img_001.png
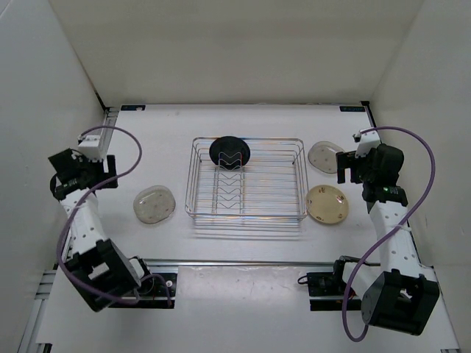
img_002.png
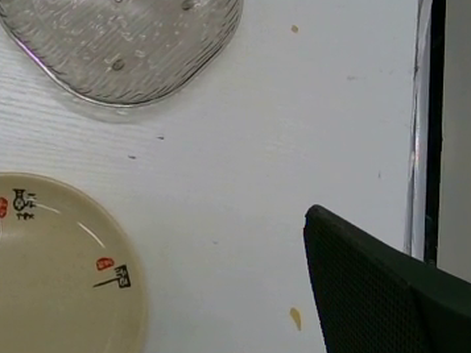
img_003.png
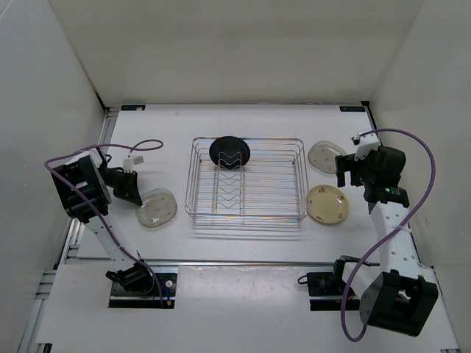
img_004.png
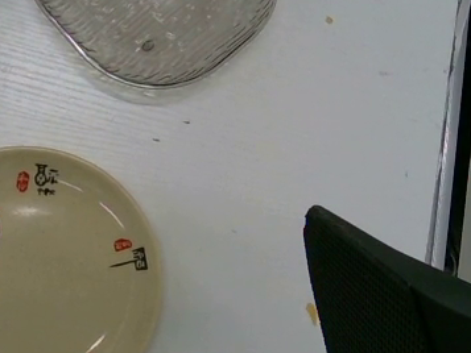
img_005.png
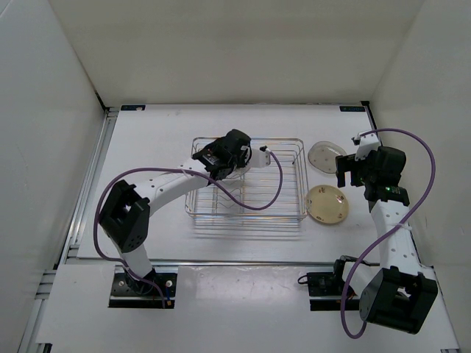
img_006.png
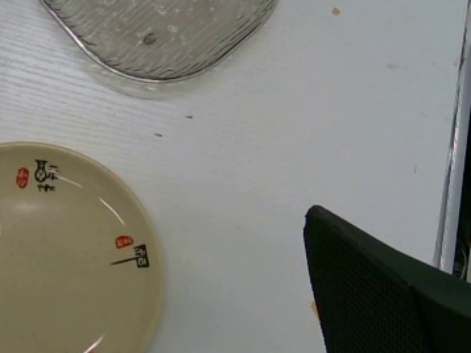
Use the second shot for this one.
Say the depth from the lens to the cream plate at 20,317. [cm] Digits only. 28.5
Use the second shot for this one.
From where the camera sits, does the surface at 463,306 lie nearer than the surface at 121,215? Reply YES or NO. YES
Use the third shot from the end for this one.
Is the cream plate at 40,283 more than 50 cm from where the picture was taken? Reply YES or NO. NO
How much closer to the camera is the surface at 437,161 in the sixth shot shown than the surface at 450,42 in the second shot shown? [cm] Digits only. 6.0
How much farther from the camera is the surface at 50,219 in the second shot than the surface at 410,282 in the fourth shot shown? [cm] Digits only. 19.9
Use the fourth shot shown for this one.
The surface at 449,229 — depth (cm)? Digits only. 38.7
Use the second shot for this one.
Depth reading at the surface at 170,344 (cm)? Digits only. 31.3
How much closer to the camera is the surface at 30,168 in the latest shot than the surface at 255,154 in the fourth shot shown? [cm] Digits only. 5.3
